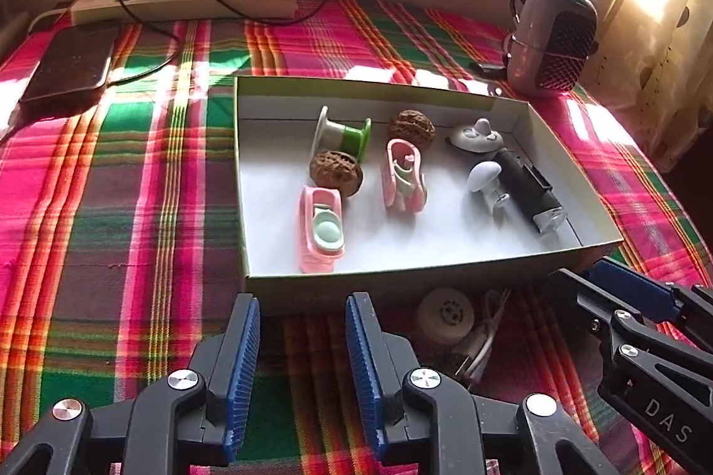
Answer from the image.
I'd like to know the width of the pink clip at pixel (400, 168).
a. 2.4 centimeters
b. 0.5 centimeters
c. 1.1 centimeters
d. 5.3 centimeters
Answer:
a
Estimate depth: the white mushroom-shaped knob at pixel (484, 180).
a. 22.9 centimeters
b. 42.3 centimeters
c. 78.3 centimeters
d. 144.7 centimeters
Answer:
a
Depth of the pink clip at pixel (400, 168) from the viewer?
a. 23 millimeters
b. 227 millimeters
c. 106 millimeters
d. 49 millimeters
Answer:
b
